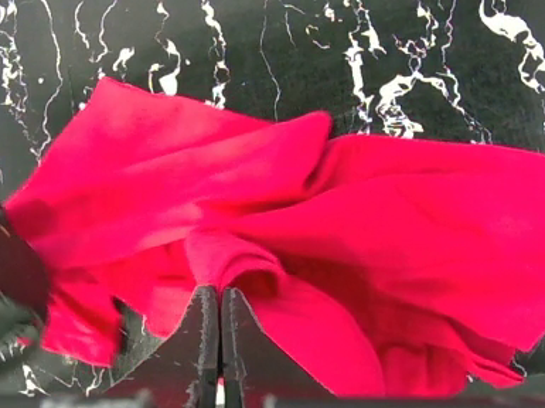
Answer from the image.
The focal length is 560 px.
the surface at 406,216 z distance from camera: 0.35 m
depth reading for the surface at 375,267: 0.35 m
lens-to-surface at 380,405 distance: 0.03 m
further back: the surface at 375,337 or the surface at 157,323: The surface at 157,323
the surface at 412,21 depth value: 0.40 m
